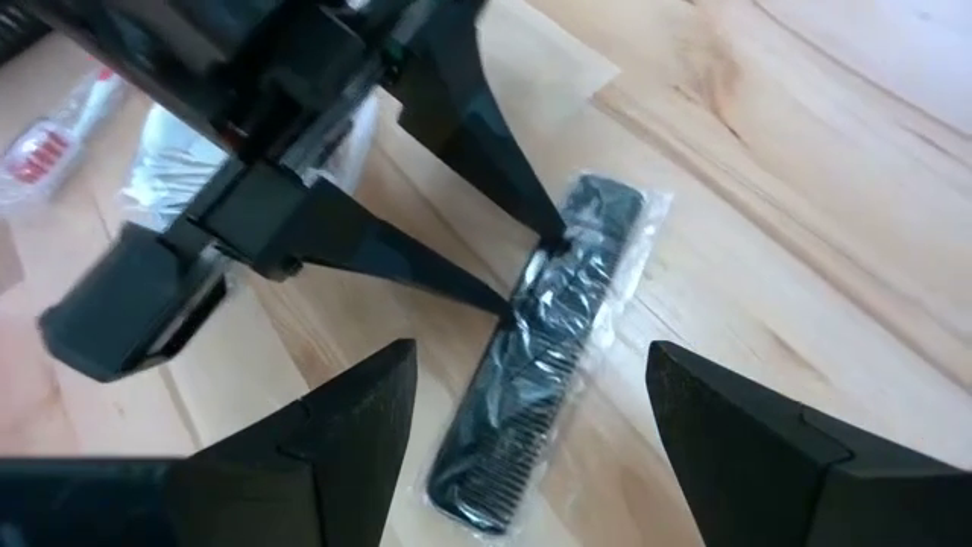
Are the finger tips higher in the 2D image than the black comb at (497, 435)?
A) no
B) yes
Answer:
B
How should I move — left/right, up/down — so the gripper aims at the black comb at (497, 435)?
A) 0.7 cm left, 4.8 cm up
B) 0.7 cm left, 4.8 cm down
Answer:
B
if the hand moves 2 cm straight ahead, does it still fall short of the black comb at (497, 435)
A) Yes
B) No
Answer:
A
